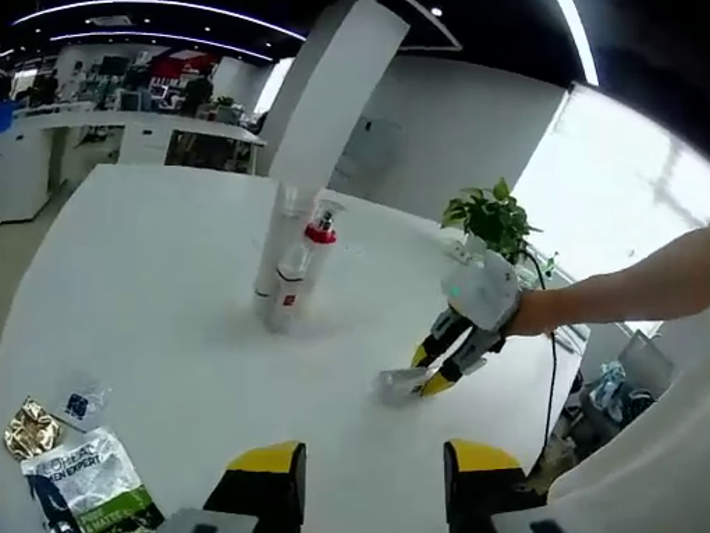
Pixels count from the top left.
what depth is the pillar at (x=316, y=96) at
about 93.3 inches

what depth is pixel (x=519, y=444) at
about 12.8 inches

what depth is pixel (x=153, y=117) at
about 76.0 inches

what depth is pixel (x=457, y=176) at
about 104.9 inches

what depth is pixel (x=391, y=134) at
about 124.1 inches

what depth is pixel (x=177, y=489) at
about 5.8 inches

